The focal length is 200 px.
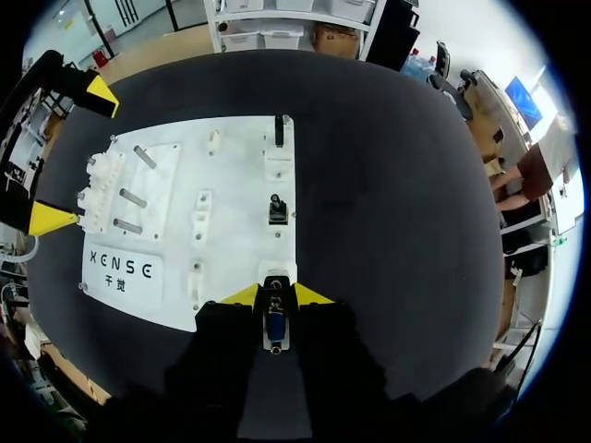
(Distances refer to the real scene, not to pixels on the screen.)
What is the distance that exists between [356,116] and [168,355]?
0.391 metres

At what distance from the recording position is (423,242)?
0.195 meters

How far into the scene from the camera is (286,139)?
0.625 ft

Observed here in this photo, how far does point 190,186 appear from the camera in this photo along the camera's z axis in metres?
0.196

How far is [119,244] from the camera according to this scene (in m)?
0.173

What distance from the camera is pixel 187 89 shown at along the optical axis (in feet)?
0.817

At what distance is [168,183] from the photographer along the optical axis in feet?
0.630

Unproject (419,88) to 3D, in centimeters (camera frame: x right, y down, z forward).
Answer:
(31.1, -29.4, 29.4)

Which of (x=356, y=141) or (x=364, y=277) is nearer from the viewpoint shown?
(x=364, y=277)

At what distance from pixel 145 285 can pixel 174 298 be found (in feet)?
0.127

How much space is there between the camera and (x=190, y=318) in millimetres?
159

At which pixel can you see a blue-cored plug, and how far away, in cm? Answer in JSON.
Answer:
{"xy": [274, 329], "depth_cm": 8.1}

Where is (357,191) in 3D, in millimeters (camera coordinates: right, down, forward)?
(83, -27, 209)

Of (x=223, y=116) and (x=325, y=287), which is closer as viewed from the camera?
(x=325, y=287)

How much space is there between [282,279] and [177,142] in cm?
21.3

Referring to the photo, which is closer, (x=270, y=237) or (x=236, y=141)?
(x=270, y=237)

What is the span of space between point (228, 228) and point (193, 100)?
0.218m

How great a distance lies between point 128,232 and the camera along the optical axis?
0.562ft
